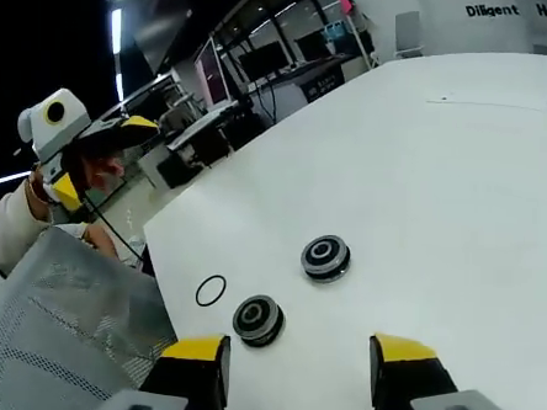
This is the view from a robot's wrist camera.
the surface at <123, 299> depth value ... 29.2 cm
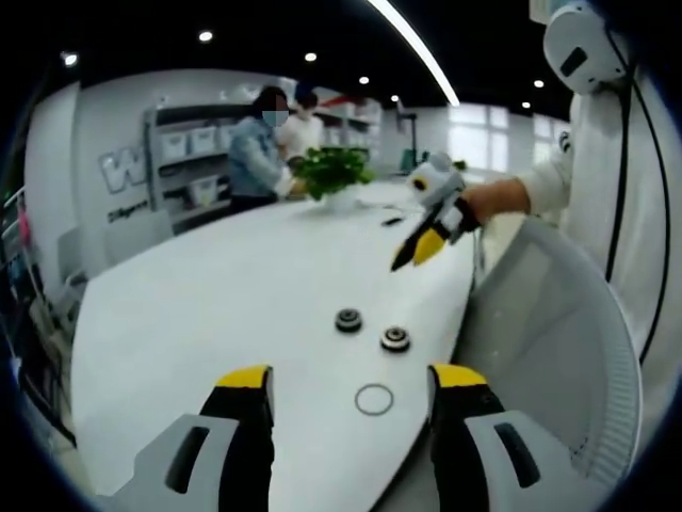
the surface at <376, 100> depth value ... 416.0 cm
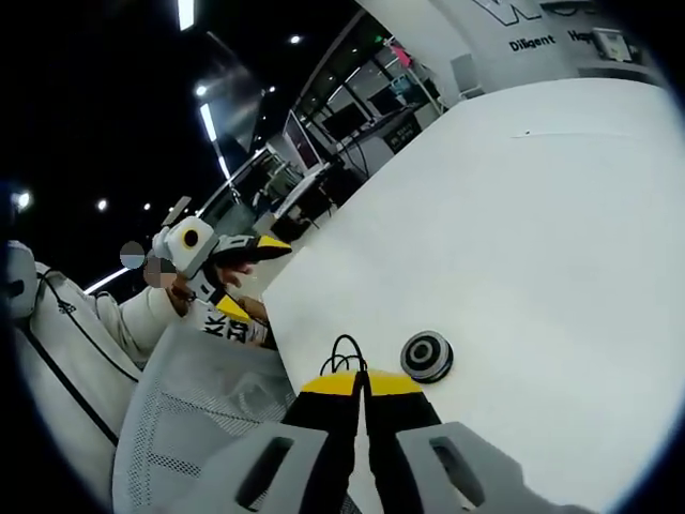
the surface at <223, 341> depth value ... 30.1 cm
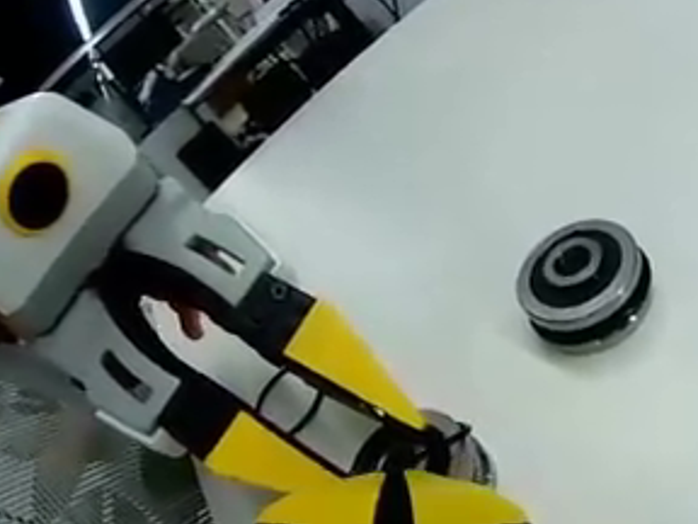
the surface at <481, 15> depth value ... 45.8 cm
